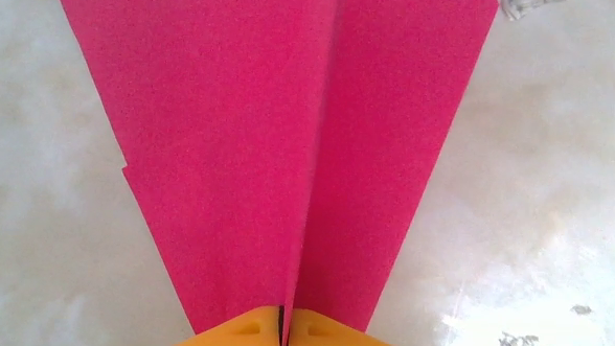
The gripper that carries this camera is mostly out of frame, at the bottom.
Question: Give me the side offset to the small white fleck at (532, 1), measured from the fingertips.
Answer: right 5.6 cm

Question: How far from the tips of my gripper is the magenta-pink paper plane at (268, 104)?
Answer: 5.2 cm

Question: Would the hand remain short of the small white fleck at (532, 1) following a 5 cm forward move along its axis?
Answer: no

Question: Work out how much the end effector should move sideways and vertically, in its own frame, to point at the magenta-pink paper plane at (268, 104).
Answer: left 0.4 cm; up 4.6 cm

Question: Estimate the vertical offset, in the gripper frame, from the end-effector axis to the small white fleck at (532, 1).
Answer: up 6.8 cm

